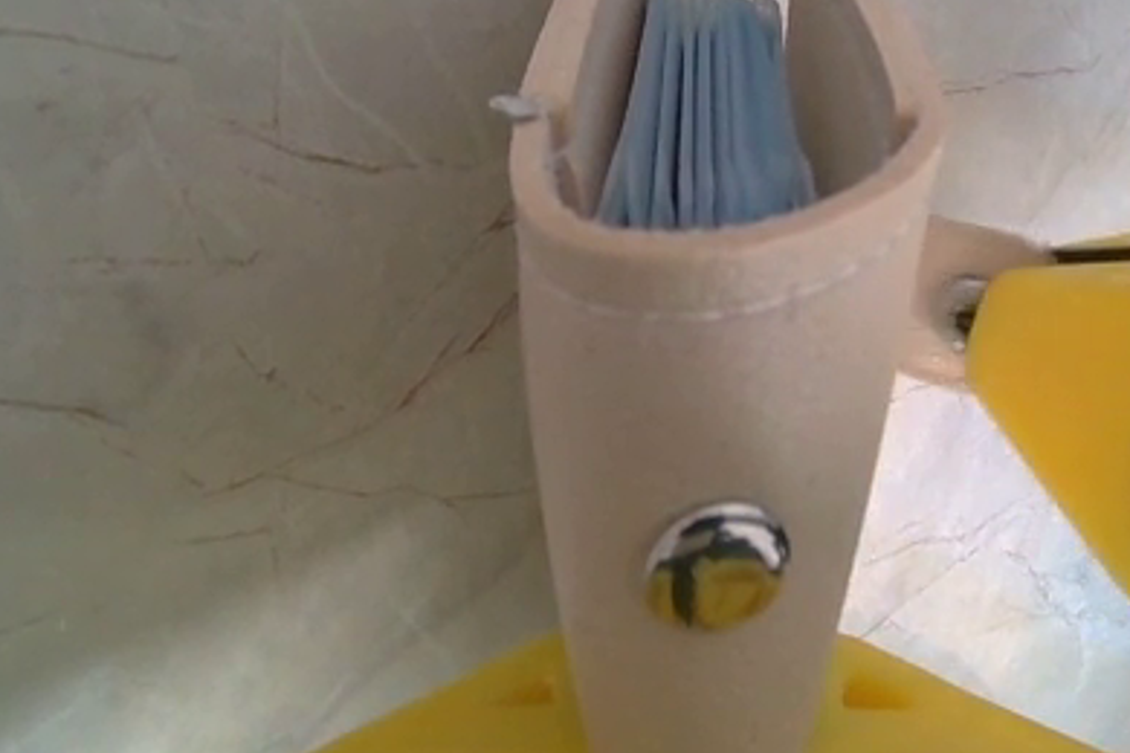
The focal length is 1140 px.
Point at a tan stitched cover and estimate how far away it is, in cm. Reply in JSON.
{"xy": [705, 363], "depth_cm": 4.8}
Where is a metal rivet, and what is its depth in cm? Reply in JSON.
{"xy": [720, 560], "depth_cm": 5.1}
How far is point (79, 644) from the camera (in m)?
0.09
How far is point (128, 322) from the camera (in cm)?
8.4
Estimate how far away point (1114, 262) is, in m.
0.14
